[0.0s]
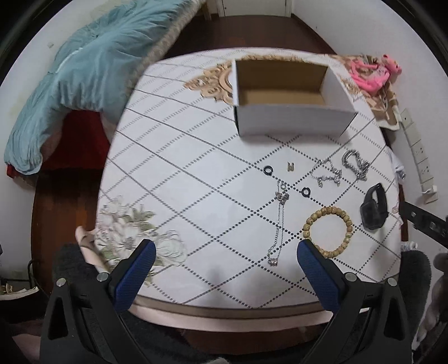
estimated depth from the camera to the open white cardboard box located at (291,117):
211 millimetres.
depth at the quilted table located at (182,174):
256 millimetres.
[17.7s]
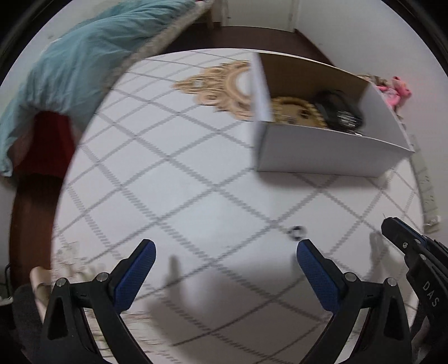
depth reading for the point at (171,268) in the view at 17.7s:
136 millimetres.
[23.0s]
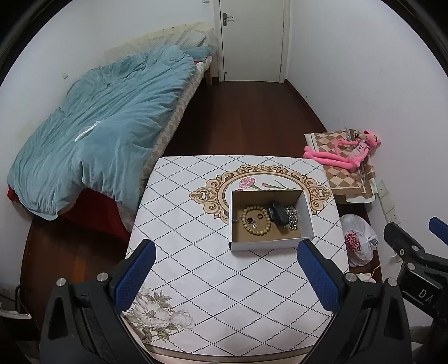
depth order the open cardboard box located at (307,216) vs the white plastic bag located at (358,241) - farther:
The white plastic bag.
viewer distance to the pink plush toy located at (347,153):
848 millimetres.
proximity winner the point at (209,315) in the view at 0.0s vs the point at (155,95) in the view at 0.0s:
The point at (209,315) in the view at 0.0s.
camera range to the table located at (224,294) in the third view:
322 millimetres.
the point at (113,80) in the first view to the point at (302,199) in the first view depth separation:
56 millimetres.
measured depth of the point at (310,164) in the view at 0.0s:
235 millimetres.
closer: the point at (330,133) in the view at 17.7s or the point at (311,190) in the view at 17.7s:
The point at (330,133) in the view at 17.7s.
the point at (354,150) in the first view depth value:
228 millimetres.
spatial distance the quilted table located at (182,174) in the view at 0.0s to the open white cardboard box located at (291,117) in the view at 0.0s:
180 millimetres.
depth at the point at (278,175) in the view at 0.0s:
237 millimetres.
